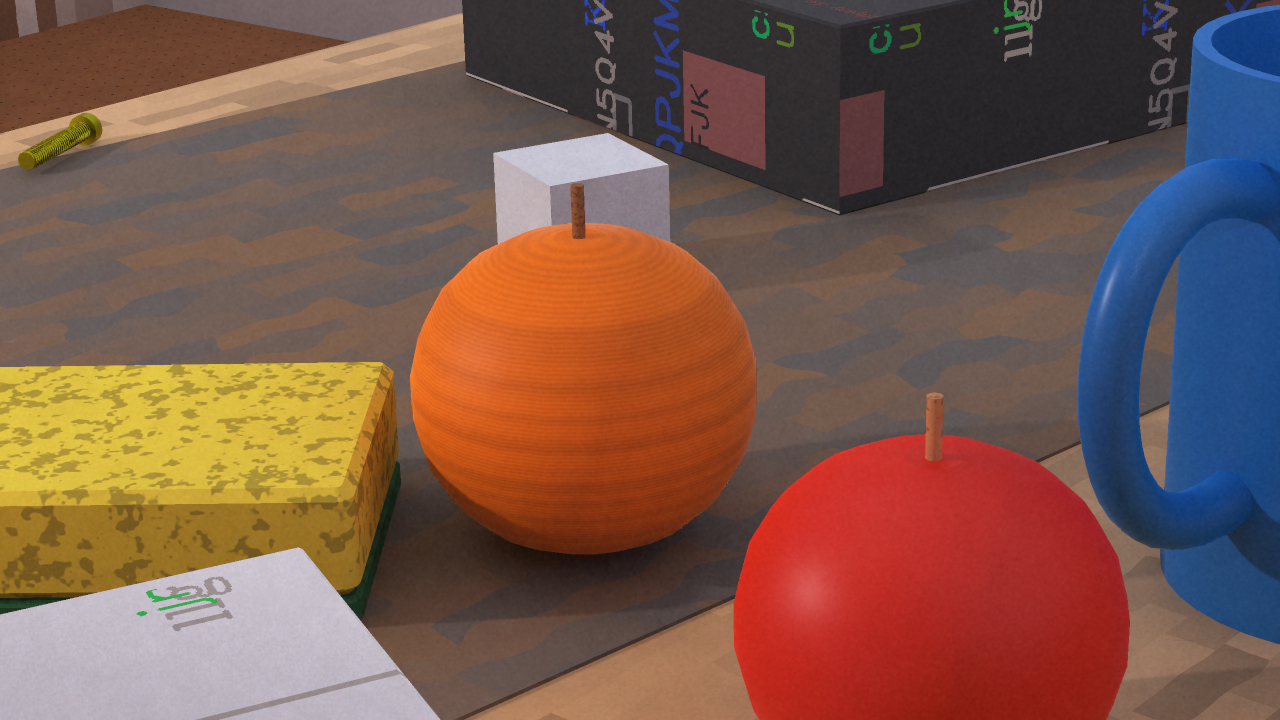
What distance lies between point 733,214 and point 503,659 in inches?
9.82

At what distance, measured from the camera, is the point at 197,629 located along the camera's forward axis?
0.273m

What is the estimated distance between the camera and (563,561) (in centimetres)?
44.9

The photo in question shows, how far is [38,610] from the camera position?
0.278 metres

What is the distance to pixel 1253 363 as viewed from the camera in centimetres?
40.1

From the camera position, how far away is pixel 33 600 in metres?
0.427

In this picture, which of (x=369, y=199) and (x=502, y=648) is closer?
(x=502, y=648)

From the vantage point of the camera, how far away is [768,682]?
35.2 cm

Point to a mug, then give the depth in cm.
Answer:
[1208,344], 41.0 cm

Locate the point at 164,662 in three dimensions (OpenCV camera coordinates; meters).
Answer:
(-0.054, 0.034, 0.266)

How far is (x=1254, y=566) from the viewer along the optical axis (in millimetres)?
413

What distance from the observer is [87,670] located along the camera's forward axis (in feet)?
0.868

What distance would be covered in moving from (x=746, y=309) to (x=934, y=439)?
222mm

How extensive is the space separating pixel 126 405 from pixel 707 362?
0.379 feet

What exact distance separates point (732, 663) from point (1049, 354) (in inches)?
6.28

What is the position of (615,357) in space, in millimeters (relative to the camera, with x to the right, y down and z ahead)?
(-4, 0, 418)

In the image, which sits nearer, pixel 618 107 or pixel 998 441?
pixel 998 441
